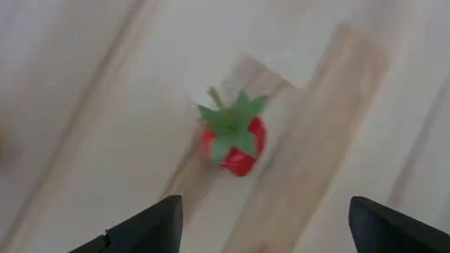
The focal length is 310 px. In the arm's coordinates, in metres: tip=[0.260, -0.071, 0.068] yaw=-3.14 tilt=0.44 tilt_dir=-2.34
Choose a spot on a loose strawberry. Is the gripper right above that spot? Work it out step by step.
Loose strawberry: pixel (234, 137)
Spot straight below the gripper: (220, 185)
Offset right in the picture ≈ -0.002 m
Offset up in the picture ≈ 0.025 m
Picture right, in the arm's axes = (cos(yaw), sin(yaw)) = (cos(-3.14), sin(-3.14)) = (-1.000, -0.002)
Picture up, in the arm's axes = (-sin(yaw), cos(yaw)) = (0.002, -1.000)
Move = offset right * picture right + offset up * picture up = -0.002 * (-1.000, -0.002) + 0.025 * (0.002, -1.000) = (0.002, -0.025) m
Goal = tip + move = (0.260, -0.071) + (0.002, -0.025) = (0.262, -0.096) m
Length of the move = sqrt(0.002^2 + (-0.025)^2) = 0.025 m
Lined up (within 0.02 m)? 0.025 >= 0.02, so no
